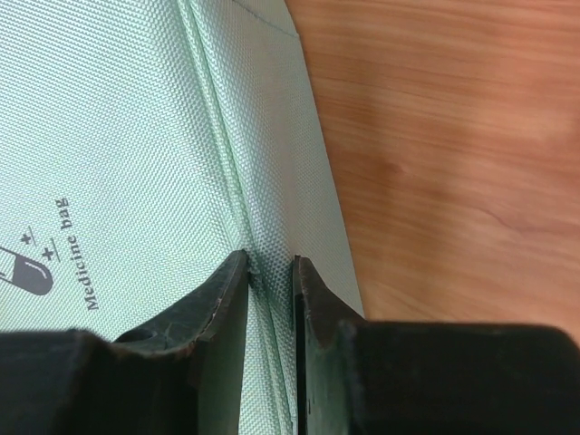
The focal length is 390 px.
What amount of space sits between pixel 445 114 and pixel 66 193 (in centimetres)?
18.5

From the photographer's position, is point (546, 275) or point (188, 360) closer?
point (188, 360)

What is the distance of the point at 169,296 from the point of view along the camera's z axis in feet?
0.56

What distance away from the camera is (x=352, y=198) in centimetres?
20.5

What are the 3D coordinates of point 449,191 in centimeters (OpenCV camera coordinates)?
(7.7, -1.2, 18.6)

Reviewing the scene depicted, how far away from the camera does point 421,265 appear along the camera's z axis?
0.645 feet

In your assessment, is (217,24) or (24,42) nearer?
(217,24)

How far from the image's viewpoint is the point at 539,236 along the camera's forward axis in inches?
6.87

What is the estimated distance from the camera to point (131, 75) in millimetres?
155

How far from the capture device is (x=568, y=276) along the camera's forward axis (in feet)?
0.57

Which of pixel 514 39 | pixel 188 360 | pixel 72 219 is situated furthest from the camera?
pixel 72 219

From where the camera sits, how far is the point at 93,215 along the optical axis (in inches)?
7.19

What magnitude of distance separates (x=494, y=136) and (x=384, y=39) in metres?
0.07

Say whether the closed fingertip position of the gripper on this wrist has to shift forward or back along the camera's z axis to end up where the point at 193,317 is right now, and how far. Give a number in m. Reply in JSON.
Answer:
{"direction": "back", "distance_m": 0.066}

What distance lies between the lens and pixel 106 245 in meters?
0.18

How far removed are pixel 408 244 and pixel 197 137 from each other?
0.381ft

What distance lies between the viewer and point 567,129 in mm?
164

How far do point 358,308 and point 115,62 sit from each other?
16.2 centimetres

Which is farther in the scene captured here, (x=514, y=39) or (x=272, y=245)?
(x=514, y=39)

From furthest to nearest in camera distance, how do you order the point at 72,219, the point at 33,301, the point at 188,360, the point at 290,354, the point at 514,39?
the point at 33,301 → the point at 72,219 → the point at 514,39 → the point at 290,354 → the point at 188,360

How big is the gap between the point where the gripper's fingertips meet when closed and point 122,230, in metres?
0.07

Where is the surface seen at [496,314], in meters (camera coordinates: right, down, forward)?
(0.099, 0.046, 0.187)

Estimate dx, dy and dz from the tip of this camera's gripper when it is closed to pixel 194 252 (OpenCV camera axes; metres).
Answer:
(-0.032, -0.003, 0.011)

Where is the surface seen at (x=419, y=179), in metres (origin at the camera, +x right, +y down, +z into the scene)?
(0.063, -0.018, 0.191)

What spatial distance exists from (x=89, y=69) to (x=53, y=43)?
0.080 feet

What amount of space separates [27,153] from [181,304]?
0.509 ft

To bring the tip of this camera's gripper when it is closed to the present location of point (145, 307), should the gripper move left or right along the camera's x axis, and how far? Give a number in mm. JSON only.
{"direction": "left", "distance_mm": 60}
